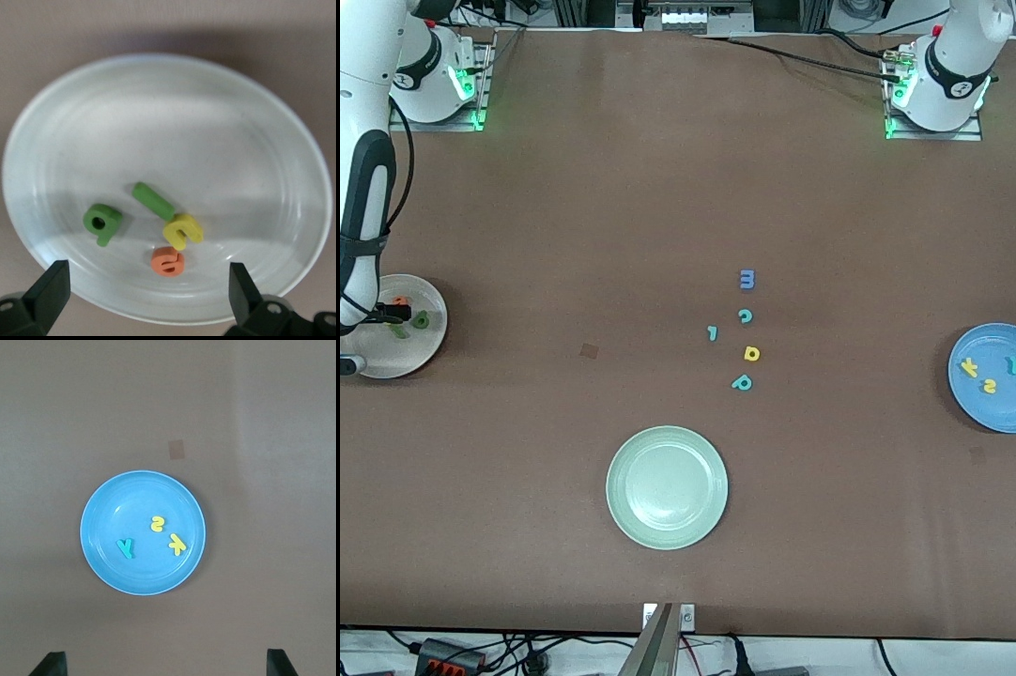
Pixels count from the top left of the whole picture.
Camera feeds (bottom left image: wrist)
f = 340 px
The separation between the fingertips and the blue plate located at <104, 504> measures 40.8 cm.
